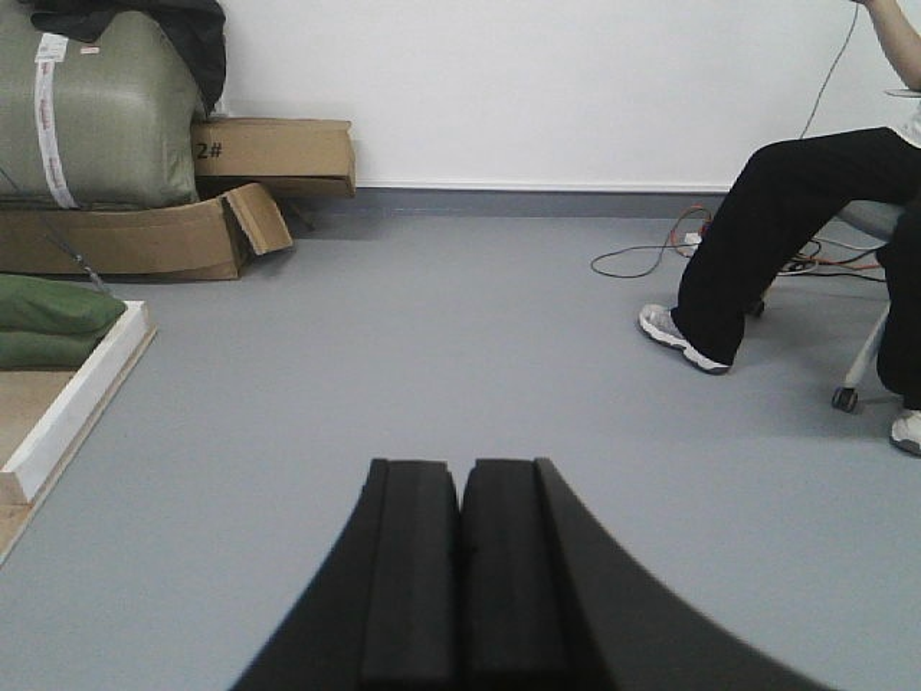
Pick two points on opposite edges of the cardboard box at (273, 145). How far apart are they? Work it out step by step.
Real span: about 25.6 cm
Edge pixels: (273, 118), (273, 195)
Span in the image = 195 - 118 = 77 px
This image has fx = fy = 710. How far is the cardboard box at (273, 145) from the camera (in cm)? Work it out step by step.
Distance = focal length * real span / span in the image = 710 * 25.6 / 77 = 236.1 cm
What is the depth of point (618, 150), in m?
2.594
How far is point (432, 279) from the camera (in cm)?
225.3
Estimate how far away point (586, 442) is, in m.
1.566
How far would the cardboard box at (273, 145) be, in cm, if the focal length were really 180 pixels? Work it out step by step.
Distance = focal length * real span / span in the image = 180 * 25.6 / 77 = 59.8 cm
